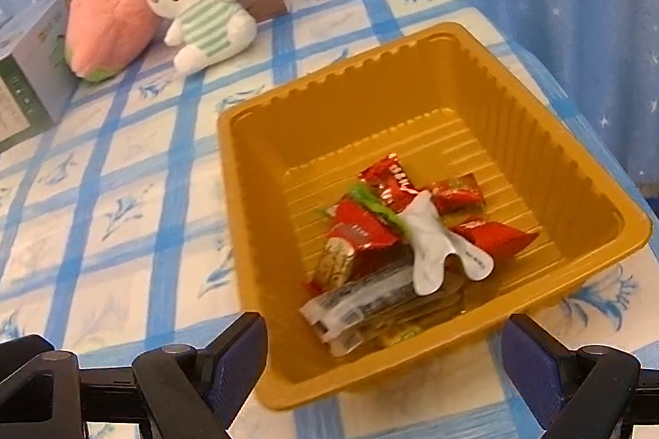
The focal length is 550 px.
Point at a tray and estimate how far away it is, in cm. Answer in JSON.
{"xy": [432, 98], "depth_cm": 45.8}
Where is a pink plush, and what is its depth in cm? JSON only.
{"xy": [113, 23], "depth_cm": 64.6}
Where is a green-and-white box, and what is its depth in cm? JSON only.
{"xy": [7, 92], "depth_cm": 60.4}
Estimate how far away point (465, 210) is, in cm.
37.4
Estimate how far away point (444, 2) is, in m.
0.59
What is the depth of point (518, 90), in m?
0.36
